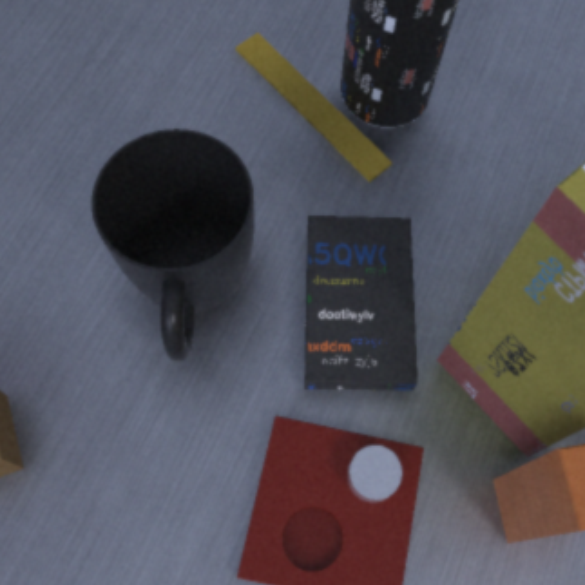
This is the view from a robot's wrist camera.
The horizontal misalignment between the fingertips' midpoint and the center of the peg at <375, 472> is 6.8 centimetres.
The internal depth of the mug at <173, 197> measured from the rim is 7.1 centimetres.
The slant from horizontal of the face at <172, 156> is 88°.
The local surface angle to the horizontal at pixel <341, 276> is 0°.
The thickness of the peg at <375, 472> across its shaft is 2.4 centimetres.
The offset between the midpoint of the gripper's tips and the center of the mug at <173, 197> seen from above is 18.8 centimetres.
